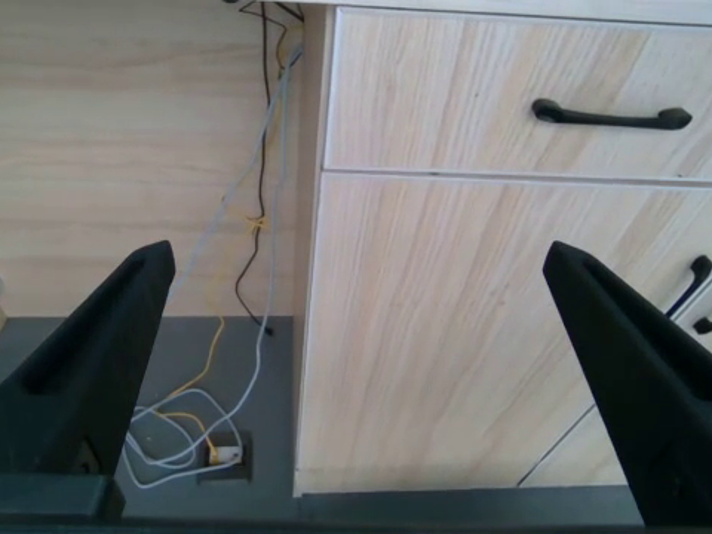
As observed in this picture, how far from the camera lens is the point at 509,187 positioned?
447 millimetres

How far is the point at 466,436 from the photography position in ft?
2.626

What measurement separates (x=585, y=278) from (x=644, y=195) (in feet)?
1.345

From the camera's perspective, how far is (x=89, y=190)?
0.985 meters

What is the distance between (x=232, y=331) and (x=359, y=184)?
2.934ft

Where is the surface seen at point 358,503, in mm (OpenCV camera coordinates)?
(4, 450, 945)

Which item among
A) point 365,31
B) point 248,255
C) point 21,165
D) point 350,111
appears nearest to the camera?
point 365,31

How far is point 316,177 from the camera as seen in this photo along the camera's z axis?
0.433 meters

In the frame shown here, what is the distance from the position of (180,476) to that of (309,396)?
0.515m

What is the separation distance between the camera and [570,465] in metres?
0.900

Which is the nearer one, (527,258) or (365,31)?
(365,31)

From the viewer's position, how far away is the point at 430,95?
37.9 centimetres

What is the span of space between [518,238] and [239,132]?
604 millimetres

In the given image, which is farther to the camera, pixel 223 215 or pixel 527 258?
pixel 223 215

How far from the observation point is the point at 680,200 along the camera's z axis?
477 millimetres

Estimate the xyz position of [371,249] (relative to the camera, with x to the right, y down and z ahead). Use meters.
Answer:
(0.015, -0.014, 0.487)

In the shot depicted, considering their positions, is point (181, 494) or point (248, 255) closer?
point (181, 494)

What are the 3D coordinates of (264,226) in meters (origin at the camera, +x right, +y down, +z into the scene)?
(-0.194, -0.082, 1.073)

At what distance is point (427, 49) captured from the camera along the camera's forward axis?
1.160ft

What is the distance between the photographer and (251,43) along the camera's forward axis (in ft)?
2.670

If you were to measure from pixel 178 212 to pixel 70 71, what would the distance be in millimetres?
320

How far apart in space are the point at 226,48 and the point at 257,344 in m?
0.681

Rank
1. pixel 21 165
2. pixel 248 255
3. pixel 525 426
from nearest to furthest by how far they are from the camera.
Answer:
pixel 525 426, pixel 21 165, pixel 248 255
